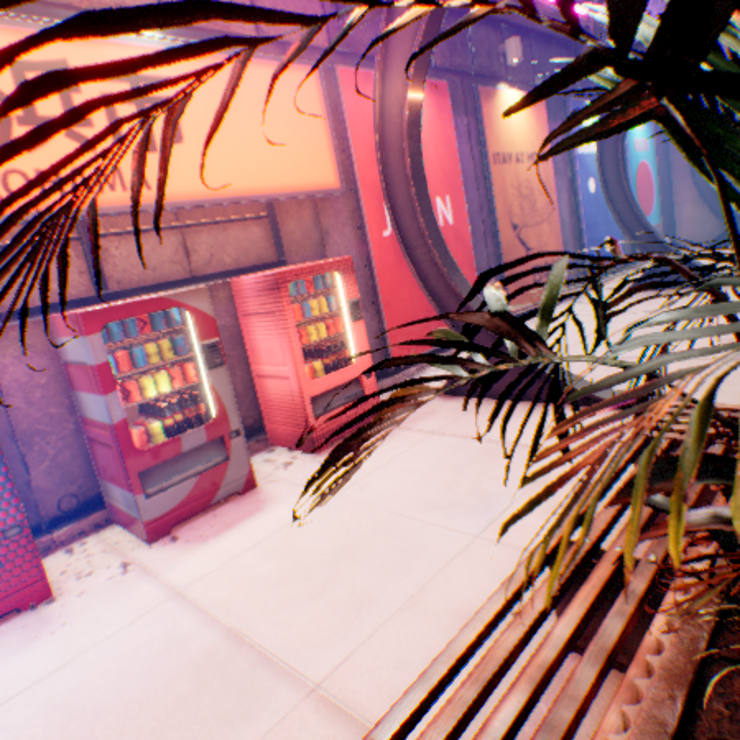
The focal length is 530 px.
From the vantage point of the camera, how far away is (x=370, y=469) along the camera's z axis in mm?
5220

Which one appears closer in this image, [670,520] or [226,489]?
[670,520]

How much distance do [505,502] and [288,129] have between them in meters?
5.04

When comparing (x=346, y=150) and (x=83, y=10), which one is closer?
(x=83, y=10)

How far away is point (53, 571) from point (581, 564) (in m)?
4.24

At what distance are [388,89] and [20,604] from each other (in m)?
6.20

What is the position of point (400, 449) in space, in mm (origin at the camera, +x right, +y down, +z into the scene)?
(326, 818, 5552)

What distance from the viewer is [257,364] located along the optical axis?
20.3ft

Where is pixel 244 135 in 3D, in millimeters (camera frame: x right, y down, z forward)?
(-1439, -2706, 5960)

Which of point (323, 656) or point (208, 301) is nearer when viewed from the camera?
point (323, 656)

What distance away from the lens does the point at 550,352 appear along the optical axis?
1.06 m

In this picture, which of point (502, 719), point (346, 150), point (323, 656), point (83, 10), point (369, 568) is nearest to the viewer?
point (502, 719)

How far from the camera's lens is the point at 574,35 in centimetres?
79

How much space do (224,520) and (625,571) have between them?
4.60m

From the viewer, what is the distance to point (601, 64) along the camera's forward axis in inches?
28.9

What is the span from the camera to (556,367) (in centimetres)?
168

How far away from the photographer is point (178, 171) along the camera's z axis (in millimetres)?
5448

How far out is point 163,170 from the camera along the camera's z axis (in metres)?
1.16

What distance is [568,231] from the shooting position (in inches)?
490

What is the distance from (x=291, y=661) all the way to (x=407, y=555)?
1.06 metres

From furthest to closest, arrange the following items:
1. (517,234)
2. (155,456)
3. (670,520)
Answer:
(517,234), (155,456), (670,520)

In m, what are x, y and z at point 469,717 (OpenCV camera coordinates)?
(0.33, 1.13, 1.77)

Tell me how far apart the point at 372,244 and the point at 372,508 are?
439cm
